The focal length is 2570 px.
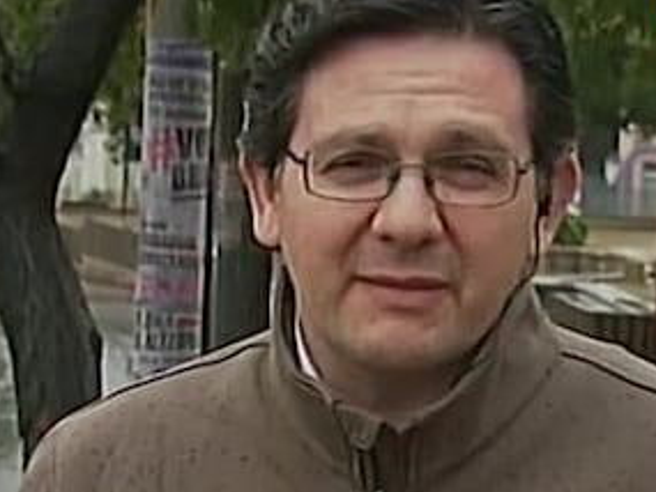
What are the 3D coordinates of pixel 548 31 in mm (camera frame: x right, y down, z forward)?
(145, -141, 1691)

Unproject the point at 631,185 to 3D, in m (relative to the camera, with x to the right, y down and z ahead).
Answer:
(0.64, -0.13, 5.40)

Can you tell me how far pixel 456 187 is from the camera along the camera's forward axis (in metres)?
1.65

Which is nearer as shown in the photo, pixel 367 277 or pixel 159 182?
pixel 367 277

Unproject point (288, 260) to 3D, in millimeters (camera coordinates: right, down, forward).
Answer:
(-26, 10, 1683)

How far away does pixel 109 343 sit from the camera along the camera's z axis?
4.16 meters

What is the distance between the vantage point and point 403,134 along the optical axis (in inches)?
64.6

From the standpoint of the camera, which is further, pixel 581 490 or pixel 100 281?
pixel 100 281

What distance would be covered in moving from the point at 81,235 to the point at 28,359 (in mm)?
355

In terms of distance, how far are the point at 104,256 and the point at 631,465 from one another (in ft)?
9.39

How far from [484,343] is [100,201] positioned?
2681mm

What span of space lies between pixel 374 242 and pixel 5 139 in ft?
7.88

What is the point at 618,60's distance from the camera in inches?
174

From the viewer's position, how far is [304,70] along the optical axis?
168cm

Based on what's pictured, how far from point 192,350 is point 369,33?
2421 millimetres

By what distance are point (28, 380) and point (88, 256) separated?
421mm

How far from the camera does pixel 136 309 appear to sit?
4072 mm

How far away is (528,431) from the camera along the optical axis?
1.65m

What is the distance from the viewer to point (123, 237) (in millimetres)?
4290

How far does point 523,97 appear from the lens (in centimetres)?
167

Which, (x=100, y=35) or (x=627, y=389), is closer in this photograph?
(x=627, y=389)
